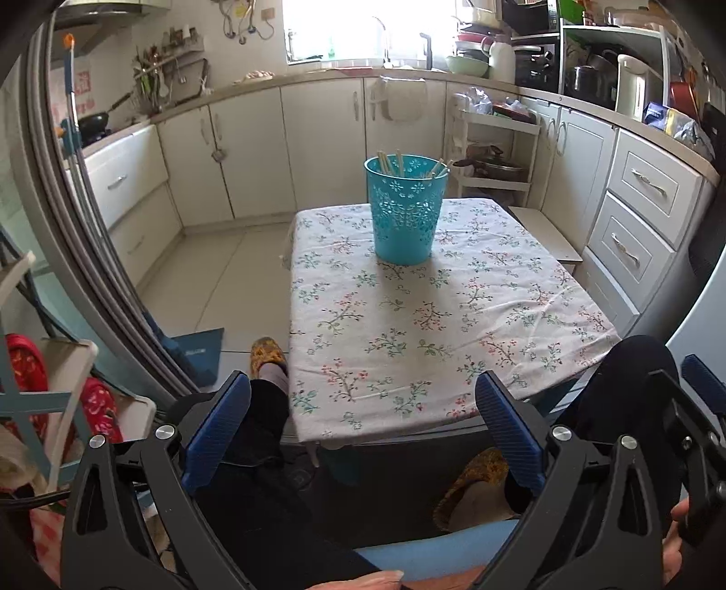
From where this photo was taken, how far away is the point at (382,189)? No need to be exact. Approx. 0.38 meters
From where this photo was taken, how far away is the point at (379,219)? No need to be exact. Approx. 0.43 meters
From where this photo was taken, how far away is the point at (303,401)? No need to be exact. Approx. 0.28 meters
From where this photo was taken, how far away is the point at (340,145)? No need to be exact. Approx. 1.17 meters
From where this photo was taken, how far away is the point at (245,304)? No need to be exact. Approx. 1.03 meters
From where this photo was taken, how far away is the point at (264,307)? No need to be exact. Approx. 1.01 meters
